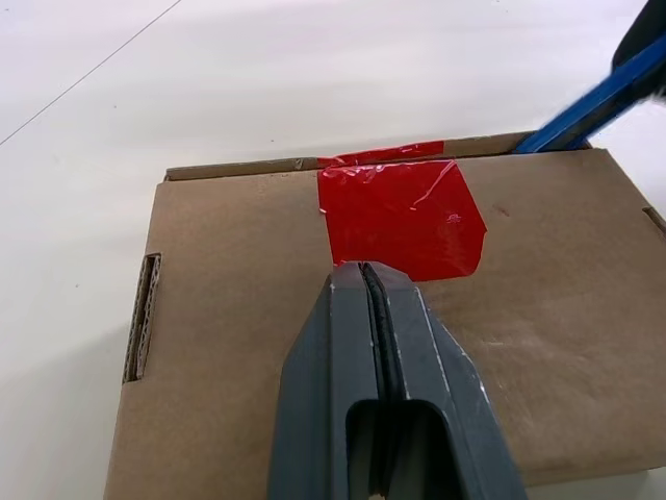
> How far apart, point to point, are the surface at (x=359, y=259) and the surface at (x=519, y=146) in inches?
3.0
> I want to know how far the box @ (x=240, y=303) is from the camera. Answer in inches.
4.1
> Which of the red tape @ (x=401, y=217) or the surface at (x=519, y=146) is the shorter distance from the camera?
red tape @ (x=401, y=217)
> Which is closer to where the photo was taken from, the surface at (x=273, y=177) or the surface at (x=538, y=456)?
surface at (x=538, y=456)
> Which sits closer to the camera, the surface at (x=541, y=300) or the surface at (x=457, y=158), in this frame?
surface at (x=541, y=300)
> Say the depth of the surface at (x=229, y=267). Answer in inches.
4.3
